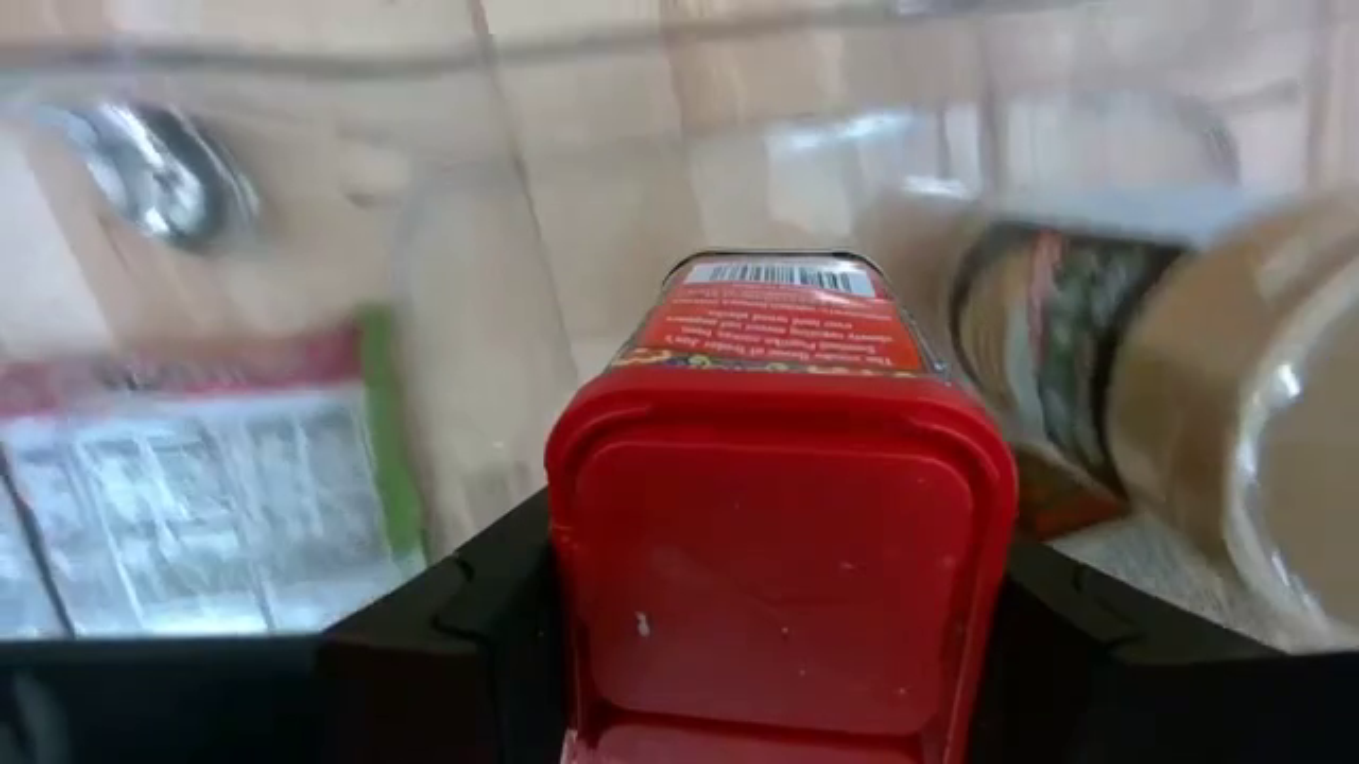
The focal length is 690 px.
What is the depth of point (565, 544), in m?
0.07
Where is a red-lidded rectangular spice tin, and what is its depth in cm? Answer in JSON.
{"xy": [784, 459], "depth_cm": 6.6}
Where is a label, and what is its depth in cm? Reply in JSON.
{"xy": [1105, 338], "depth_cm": 10.8}
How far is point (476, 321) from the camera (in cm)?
19.7
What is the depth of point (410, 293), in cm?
19.5
